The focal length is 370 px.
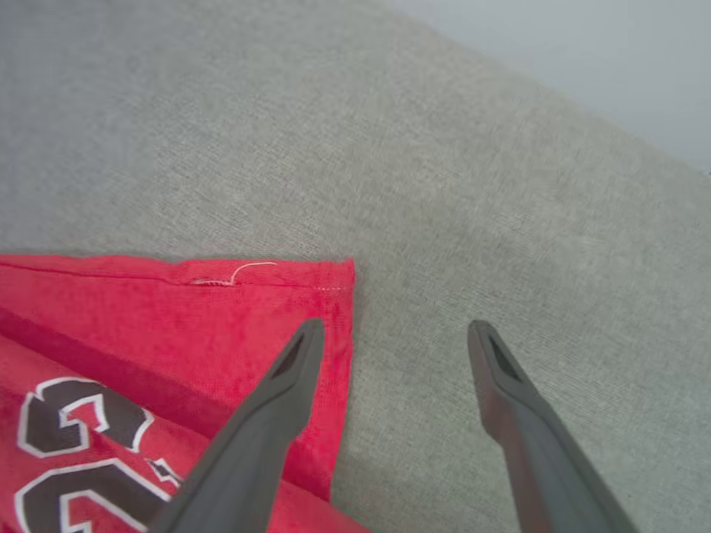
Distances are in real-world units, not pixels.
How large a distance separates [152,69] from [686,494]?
1.226ft

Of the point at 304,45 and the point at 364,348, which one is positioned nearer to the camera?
the point at 364,348

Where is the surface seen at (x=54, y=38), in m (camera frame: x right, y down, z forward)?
(-0.182, -0.138, 0.230)

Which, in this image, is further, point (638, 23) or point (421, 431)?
point (638, 23)

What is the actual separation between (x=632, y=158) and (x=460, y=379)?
178 millimetres

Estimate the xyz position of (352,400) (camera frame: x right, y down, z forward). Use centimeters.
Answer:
(-0.1, 6.5, 17.7)

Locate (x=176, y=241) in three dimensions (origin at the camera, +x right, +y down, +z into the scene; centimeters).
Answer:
(-9.0, -1.2, 19.6)

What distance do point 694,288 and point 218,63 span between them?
0.308 meters

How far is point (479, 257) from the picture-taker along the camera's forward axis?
193 millimetres

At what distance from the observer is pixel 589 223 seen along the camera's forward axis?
7.89 inches

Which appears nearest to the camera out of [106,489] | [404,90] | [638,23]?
[106,489]

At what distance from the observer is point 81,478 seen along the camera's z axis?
16.3cm

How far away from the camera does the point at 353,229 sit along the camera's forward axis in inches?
7.71

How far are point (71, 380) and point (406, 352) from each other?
0.484ft

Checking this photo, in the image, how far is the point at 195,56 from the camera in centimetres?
22.6

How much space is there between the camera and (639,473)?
0.169 metres

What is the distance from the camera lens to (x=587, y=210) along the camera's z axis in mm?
203

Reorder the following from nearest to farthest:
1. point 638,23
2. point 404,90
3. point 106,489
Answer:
point 106,489, point 404,90, point 638,23

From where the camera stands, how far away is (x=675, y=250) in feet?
0.648

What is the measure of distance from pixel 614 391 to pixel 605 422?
0.054 feet

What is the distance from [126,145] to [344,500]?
0.214 metres

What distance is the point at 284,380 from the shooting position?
89mm
